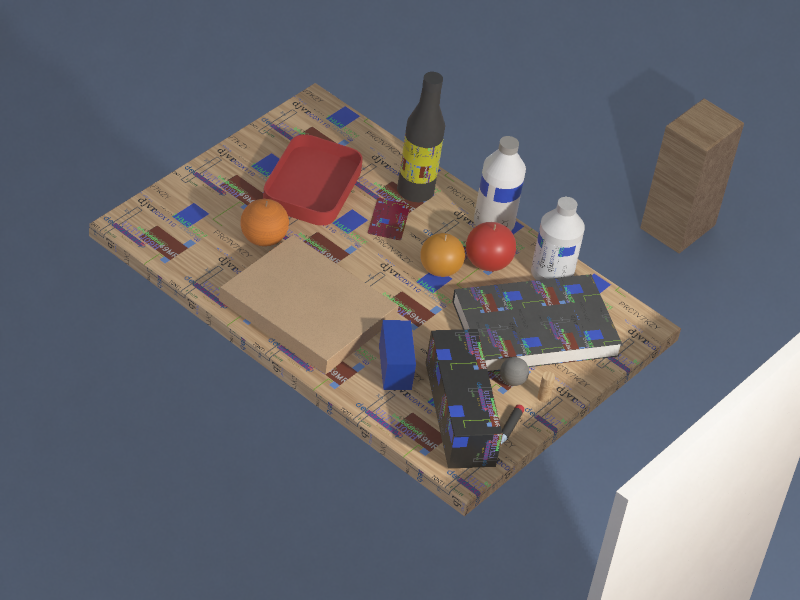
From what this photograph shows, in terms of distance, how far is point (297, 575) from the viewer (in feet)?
14.373

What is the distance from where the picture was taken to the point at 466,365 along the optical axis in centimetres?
341.0

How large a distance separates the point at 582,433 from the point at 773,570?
472mm

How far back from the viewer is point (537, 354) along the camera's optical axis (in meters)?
3.507

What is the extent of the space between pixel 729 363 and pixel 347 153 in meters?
1.396

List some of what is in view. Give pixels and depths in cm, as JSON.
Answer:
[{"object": "tray", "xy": [314, 179], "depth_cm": 375.6}, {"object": "ball", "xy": [514, 371], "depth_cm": 346.0}]

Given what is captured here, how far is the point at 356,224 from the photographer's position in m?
3.698

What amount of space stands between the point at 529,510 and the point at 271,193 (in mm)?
1108

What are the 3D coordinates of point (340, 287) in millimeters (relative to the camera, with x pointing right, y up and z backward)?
(-89, 19, -3552)

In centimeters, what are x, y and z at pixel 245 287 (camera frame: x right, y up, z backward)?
(-23.0, 1.9, -353.0)

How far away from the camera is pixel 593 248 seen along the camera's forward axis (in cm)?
509.9

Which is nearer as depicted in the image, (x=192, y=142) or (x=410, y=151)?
(x=410, y=151)

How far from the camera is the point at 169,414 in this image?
462.6cm

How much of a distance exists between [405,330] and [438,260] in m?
0.170

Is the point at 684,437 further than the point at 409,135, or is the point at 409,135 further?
the point at 409,135

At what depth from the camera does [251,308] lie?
3501 mm

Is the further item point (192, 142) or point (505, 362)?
point (192, 142)

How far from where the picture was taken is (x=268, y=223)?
3592mm
